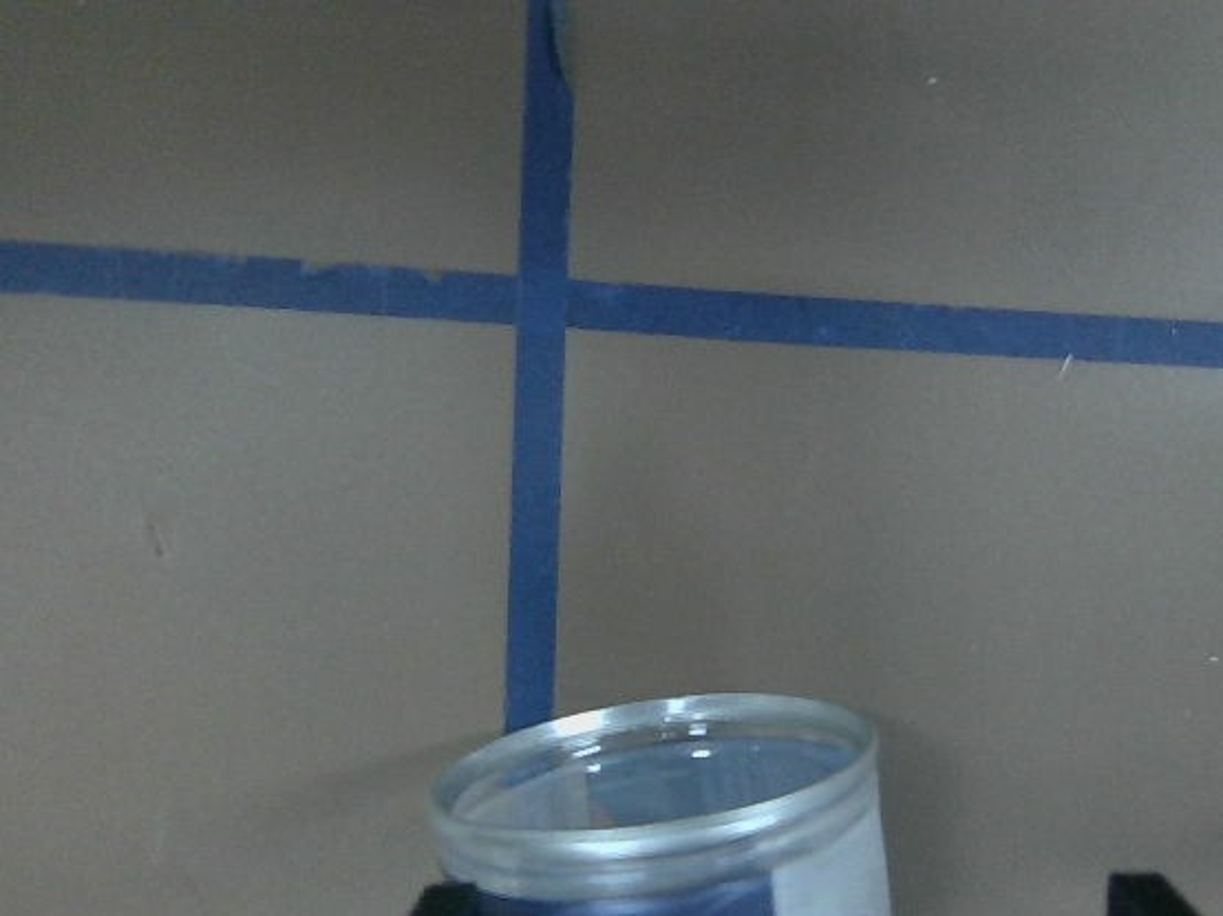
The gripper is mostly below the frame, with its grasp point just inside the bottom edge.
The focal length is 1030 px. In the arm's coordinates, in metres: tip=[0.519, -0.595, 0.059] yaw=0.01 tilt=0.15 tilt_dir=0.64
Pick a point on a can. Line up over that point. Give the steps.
Can: pixel (674, 861)
Where the gripper would land: (777, 882)
Offset right in the image ≈ -0.017 m
Offset up in the image ≈ 0.006 m
Image right, in the arm's axes = (cos(yaw), sin(yaw)) = (cos(0.01), sin(0.01)) = (1.000, 0.010)
Image up, in the arm's axes = (-sin(yaw), cos(yaw)) = (-0.010, 1.000)
Move = offset right × image right + offset up × image up = -0.017 × (1.000, 0.010) + 0.006 × (-0.010, 1.000) = (-0.017, 0.006) m
Goal = tip + move = (0.519, -0.595) + (-0.017, 0.006) = (0.502, -0.589) m
Length of the move = √((-0.017)² + 0.006²) = 0.018 m
Lined up already (within 0.02 m)? 0.018 < 0.02, so yes
